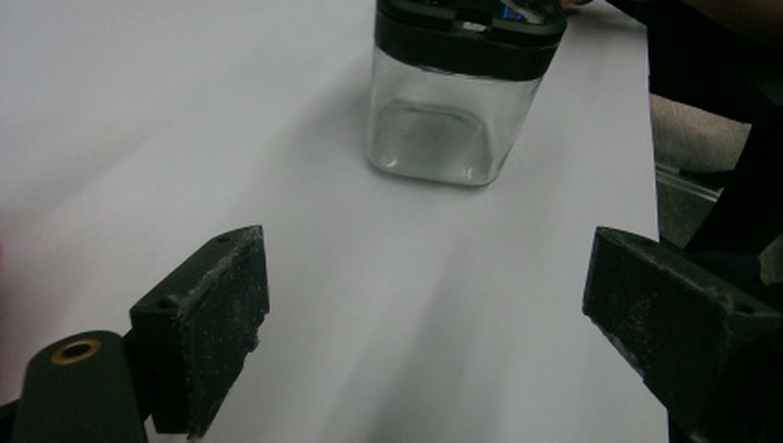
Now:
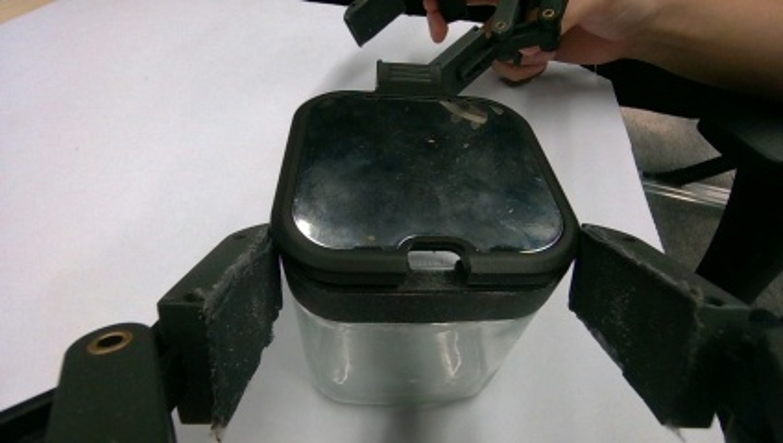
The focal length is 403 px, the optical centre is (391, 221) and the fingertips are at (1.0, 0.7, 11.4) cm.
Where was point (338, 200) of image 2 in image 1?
out of view
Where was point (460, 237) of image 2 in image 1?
[493, 12]
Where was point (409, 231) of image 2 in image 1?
[458, 4]
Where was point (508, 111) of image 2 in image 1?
out of view
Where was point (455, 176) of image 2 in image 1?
out of view
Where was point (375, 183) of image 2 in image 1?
out of view
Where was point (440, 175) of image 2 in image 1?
out of view
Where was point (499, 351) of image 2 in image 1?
[511, 124]
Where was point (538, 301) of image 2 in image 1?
[538, 66]
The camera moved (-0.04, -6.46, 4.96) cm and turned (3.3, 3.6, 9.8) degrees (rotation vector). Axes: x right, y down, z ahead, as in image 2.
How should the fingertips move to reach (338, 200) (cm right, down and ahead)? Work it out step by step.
Same point in image 1: out of view, so can't triangulate
Depth by eye ≈ 8.5 cm
Right of the camera = (x − centre x) × depth ÷ focal length = (338 − 391) × 8.5 ÷ 403 = -1.1 cm
Down from the camera = (y − centre y) × depth ÷ focal length = (200 − 221) × 8.5 ÷ 403 = -0.4 cm
From the fingertips = (right, down, depth) − fingertips = (-1.1, -0.4, 8.5) − (1.0, 0.7, 11.4) = (-2.1, -1.1, -2.9) cm
Between the fingers? no
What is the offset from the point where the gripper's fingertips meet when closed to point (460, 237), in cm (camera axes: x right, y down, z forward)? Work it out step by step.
Same point in image 1: (493, 12)
Lens distortion: small
Corrected for the turn = (493, 12) rotated by (-3.3, -3.6, -9.8) degrees = (431, 31)
Parallax in y = 31 − 237 = -206 px
Pixels from centre = 31 − 221 = -190 px
Depth = (focal length × move down − pixels from centre × move ahead) ÷ parallax = (403 × (-6.46) − (-190) × 4.96) ÷ (-206) = (-2603.38 − (-942.4)) ÷ (-206) = -1660.98 ÷ (-206) = 8.1 cm
Right of the camera = (x − centre x) × depth ÷ focal length = (460 − 391) × 8.1 ÷ 403 = 1.4 cm
Down from the camera = (y − centre y) × depth ÷ focal length = (237 − 221) × 8.1 ÷ 403 = 0.3 cm
From the fingertips = (right, down, depth) − fingertips = (1.4, 0.3, 8.1) − (1.0, 0.7, 11.4) = (0.4, -0.4, -3.3) cm
Between the fingers? maybe
